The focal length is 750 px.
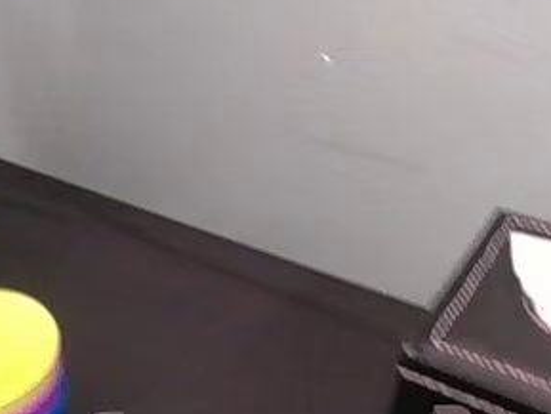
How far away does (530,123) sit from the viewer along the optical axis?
0.64m

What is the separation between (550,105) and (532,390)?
0.40 meters

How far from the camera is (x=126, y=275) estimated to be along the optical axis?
0.48m

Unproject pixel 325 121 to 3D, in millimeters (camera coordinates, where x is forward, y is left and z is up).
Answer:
(742, -48, 84)

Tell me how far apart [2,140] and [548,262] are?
2.883ft

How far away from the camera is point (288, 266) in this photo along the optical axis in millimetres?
494

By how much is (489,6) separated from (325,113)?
18.9cm

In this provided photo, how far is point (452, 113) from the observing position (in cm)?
67.0

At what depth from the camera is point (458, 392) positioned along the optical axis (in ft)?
0.93

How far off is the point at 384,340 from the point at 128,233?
0.19m

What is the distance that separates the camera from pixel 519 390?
0.903 feet

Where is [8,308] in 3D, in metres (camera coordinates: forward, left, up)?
(0.289, 0.105, -0.040)

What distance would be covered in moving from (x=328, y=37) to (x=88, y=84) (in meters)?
0.34

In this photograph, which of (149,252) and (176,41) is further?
(176,41)

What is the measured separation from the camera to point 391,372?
1.359ft

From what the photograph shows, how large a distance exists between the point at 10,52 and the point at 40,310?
0.74 metres

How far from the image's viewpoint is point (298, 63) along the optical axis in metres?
0.73

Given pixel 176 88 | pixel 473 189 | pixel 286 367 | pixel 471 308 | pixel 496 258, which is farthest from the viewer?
pixel 176 88

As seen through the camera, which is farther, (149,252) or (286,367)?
(149,252)

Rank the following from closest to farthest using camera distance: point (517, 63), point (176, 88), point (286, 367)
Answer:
1. point (286, 367)
2. point (517, 63)
3. point (176, 88)

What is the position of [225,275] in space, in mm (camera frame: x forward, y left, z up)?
(482, 32, -44)

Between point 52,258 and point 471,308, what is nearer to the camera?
point 471,308

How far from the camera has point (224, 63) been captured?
0.78 metres
